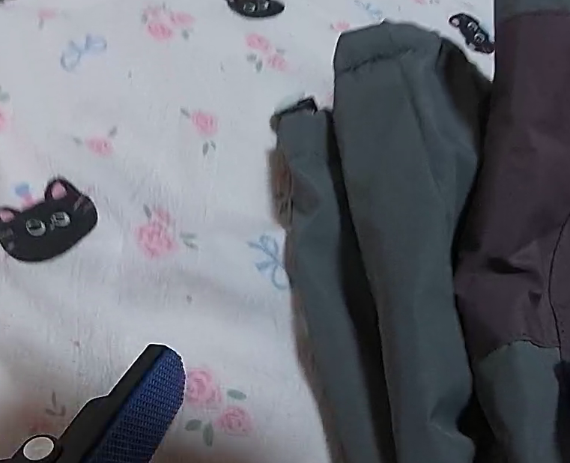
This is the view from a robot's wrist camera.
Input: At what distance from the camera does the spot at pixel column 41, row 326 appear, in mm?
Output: 109
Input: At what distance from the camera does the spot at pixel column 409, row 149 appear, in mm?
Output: 114
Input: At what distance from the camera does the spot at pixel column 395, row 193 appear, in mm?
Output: 113
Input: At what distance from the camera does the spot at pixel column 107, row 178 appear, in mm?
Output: 135
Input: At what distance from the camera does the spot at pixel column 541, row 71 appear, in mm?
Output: 101
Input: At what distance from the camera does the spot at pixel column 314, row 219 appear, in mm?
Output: 132
